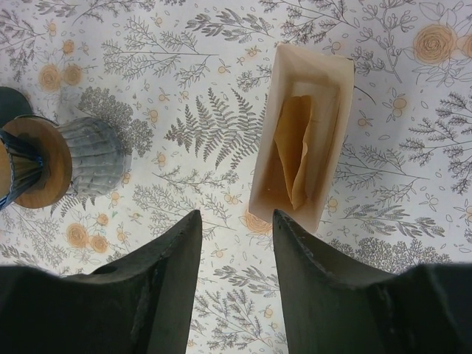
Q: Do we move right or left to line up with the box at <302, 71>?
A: Easy: right.
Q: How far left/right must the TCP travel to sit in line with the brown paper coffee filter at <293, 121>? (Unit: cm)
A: Maybe 5.8 centimeters right.
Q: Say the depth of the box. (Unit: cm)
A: That's 29.2 centimeters.
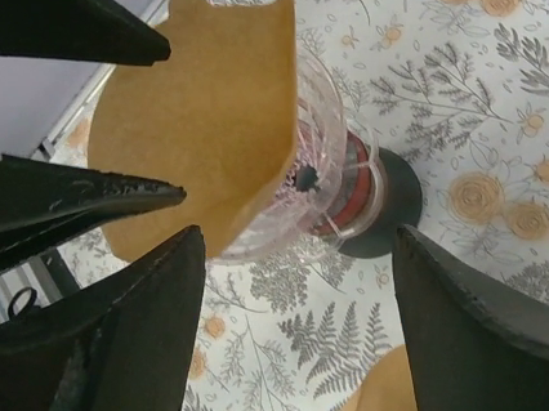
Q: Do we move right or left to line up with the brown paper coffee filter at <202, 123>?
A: Easy: left.
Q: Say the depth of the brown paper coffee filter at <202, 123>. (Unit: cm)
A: That's 19.2 centimeters.
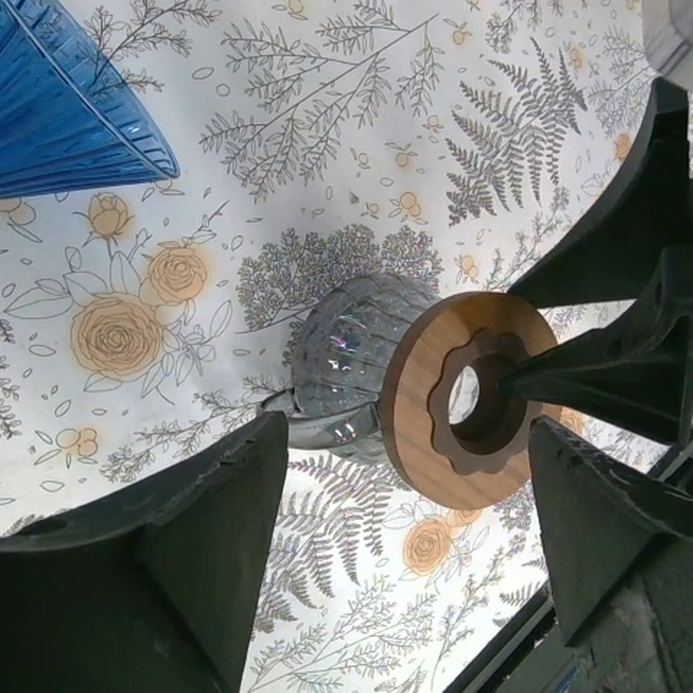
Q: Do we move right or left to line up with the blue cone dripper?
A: Easy: left.
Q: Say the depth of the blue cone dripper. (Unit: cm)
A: That's 23.3 centimeters.
